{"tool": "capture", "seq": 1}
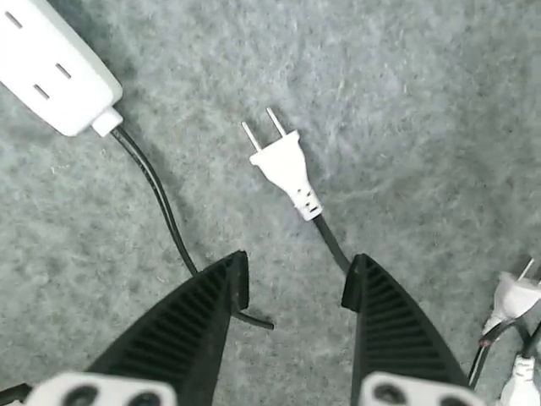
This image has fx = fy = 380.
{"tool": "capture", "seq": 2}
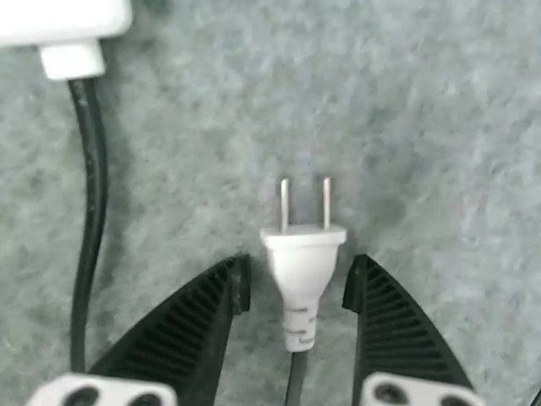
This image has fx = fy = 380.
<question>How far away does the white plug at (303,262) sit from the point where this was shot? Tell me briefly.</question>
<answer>The camera is 11.5 cm from the white plug at (303,262).</answer>
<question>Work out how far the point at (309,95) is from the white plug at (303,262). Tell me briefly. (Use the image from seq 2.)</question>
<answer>4.9 cm or so.</answer>
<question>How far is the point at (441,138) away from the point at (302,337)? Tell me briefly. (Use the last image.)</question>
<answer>Approximately 7.9 cm.</answer>
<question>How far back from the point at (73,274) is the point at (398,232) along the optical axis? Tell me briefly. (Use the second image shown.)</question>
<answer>About 2.5 cm.</answer>
